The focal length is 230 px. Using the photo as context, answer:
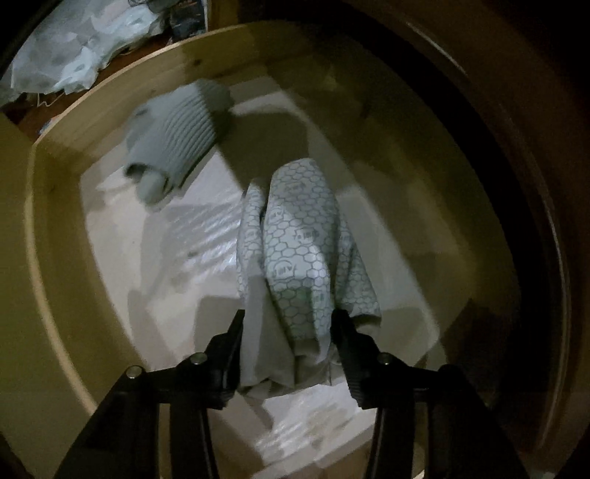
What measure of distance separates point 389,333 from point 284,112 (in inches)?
8.59

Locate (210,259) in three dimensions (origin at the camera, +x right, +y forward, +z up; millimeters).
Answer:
(-58, 156, -4)

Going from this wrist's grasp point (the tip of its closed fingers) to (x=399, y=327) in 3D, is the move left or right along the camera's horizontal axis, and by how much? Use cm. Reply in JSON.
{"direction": "right", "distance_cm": 9.3}

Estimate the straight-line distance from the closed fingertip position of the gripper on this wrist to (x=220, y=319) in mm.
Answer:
57

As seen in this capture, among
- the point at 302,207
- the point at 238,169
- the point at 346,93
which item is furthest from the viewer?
the point at 346,93

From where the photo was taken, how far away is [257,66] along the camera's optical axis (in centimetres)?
14.9

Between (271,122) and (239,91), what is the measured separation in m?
0.047

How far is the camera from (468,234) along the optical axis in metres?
0.192

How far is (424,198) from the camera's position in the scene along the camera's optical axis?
0.640 ft

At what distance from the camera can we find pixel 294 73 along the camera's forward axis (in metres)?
0.172

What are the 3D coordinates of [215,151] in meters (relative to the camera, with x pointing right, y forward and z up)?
(-0.062, 0.166, 0.085)

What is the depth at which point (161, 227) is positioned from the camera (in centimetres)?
15.2

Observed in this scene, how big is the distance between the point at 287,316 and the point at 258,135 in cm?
15.4

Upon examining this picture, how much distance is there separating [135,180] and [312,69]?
20.1 cm

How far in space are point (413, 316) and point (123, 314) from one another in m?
0.244

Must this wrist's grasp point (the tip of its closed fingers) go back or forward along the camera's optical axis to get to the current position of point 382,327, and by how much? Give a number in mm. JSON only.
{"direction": "forward", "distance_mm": 41}

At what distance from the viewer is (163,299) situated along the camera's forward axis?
0.479ft

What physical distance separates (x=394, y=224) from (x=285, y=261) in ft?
0.421

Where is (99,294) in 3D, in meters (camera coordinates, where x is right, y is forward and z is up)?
(-0.158, 0.135, -0.033)

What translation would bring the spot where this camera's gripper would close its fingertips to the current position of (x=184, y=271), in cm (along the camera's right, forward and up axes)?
(-7.8, 2.2, 2.4)

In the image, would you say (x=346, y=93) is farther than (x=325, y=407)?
Yes

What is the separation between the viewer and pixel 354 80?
0.616 feet

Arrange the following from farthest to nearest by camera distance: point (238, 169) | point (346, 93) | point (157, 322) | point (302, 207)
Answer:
point (346, 93) → point (238, 169) → point (157, 322) → point (302, 207)

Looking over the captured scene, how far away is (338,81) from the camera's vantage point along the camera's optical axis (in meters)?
0.193

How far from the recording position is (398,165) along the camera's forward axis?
7.65 inches

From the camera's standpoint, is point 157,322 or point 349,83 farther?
point 349,83

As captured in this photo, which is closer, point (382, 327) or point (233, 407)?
point (233, 407)
